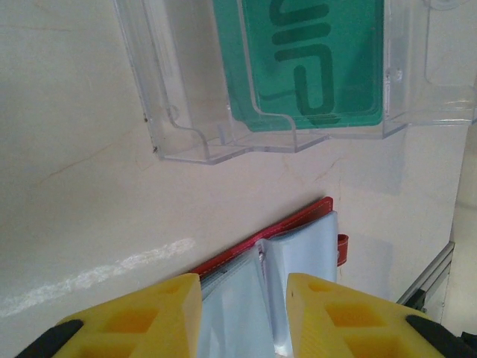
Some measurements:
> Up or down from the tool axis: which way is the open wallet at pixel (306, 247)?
down
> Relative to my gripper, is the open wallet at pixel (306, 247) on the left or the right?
right
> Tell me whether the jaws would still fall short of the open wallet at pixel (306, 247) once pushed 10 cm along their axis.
no
